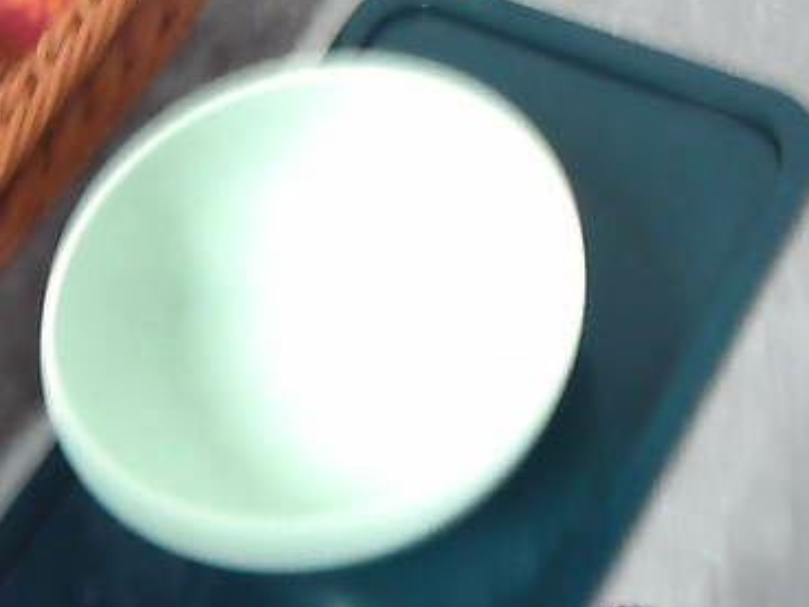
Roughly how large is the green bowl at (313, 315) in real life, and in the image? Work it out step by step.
True size ≈ 13.1 cm
Edges: (45, 314), (581, 314)
Apparent size = 581 - 45 = 536 px
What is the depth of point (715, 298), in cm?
28.4
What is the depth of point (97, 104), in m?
0.32
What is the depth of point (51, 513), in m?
0.29
